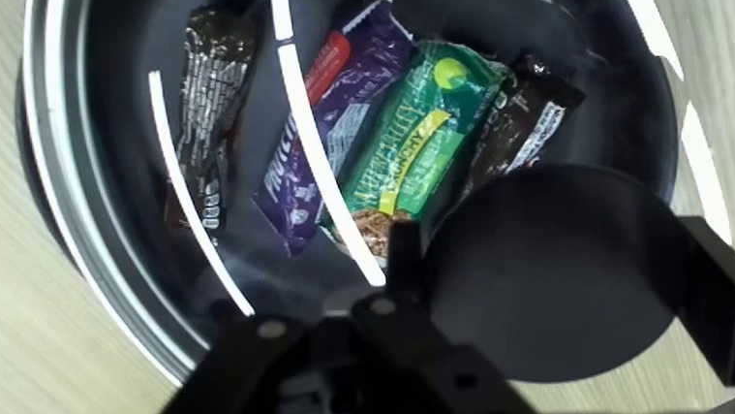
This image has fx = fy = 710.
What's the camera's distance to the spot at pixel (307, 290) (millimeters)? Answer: Close to 417 mm.
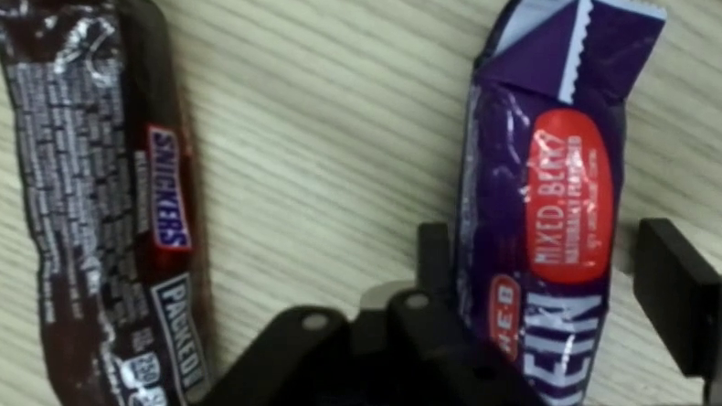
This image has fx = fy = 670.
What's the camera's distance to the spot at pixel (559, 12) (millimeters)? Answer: Close to 134 mm.
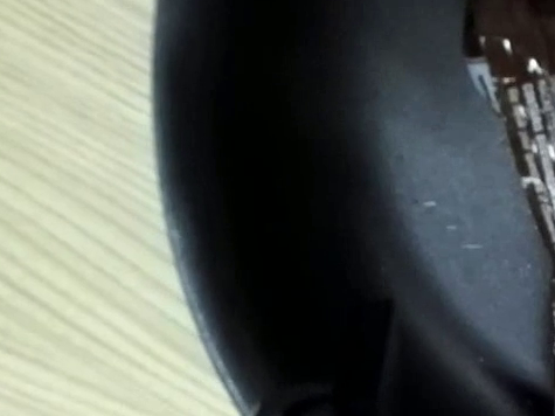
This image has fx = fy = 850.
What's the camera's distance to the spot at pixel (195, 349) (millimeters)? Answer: Close to 249 mm.
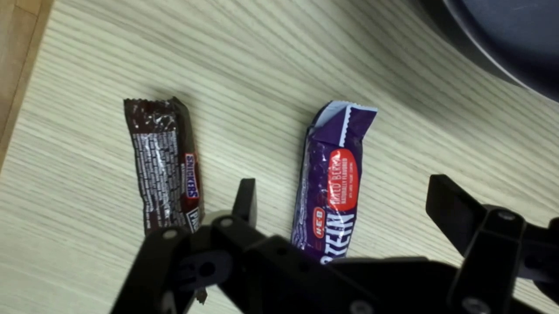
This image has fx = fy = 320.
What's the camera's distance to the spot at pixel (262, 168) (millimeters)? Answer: Close to 214 mm.
